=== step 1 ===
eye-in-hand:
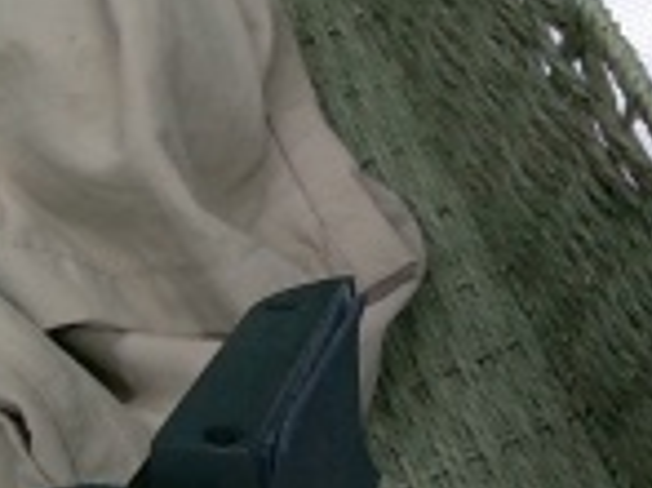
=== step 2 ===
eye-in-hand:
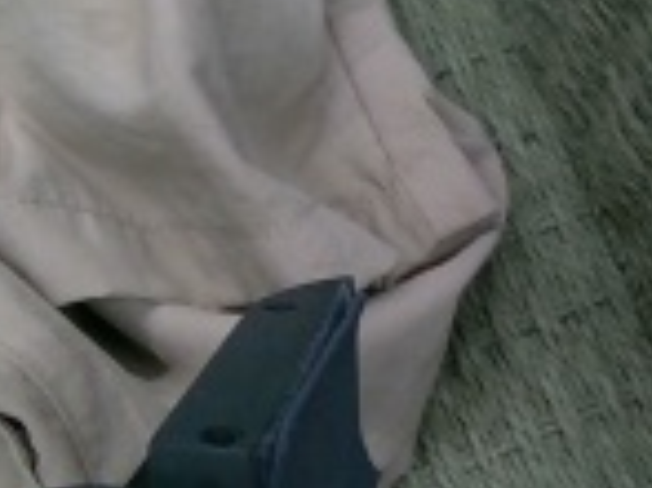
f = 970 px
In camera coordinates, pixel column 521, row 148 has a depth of 258 mm.
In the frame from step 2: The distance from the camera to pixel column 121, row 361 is 199 mm.
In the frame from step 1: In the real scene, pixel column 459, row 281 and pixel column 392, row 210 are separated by 33 mm, point to point.
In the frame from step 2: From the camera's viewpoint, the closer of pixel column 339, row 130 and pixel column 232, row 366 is pixel column 232, row 366.
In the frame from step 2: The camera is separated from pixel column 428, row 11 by 275 mm.
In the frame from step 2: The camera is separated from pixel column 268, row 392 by 87 mm.
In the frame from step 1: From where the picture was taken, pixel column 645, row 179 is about 192 mm away.
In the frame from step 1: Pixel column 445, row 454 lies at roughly 267 mm from the camera.
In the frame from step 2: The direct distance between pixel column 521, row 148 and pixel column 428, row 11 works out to 48 mm.
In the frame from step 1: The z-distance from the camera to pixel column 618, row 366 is 233 mm.
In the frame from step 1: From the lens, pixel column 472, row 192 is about 296 mm away.
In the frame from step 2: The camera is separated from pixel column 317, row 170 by 232 mm.
